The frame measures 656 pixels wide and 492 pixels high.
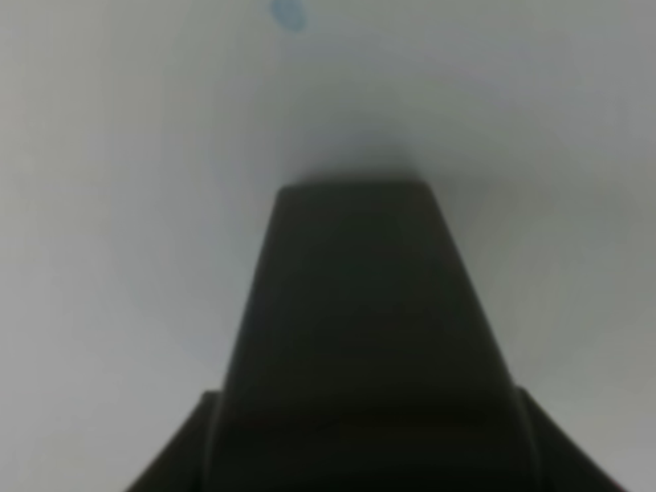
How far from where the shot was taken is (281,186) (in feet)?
0.607

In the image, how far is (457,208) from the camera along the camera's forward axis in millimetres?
192

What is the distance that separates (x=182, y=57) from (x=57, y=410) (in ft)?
0.298

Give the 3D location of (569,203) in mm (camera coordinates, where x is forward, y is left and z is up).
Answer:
(194, -58, 10)

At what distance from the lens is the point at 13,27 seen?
0.169 m

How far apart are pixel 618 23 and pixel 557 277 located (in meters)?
0.062

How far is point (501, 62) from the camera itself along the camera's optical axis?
7.13 inches

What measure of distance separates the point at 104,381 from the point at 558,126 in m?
0.124

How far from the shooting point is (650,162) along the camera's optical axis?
0.192m

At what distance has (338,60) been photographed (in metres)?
0.177

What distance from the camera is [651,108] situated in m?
0.188

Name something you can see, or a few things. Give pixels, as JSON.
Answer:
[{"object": "blurred dark mass", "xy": [359, 344]}]

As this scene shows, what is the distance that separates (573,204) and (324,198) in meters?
0.065

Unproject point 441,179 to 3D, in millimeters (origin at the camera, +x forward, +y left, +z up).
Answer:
(189, -27, 16)

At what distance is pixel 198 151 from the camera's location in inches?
7.11
